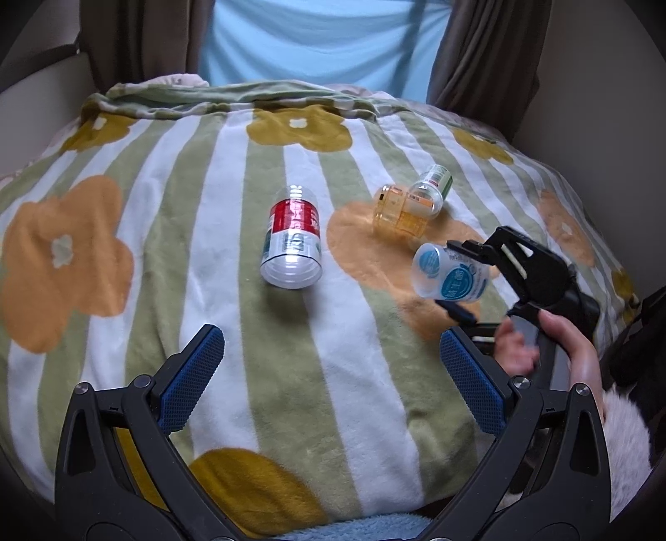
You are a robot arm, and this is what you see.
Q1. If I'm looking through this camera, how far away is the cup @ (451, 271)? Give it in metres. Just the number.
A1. 0.238

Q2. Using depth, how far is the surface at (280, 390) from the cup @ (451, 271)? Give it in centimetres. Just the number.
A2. 20.0

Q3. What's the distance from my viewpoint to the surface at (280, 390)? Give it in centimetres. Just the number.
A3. 20.5

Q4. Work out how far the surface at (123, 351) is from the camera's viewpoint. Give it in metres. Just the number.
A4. 0.184

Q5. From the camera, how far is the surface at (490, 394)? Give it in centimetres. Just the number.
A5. 6.5

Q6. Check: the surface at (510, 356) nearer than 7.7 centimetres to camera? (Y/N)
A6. N.

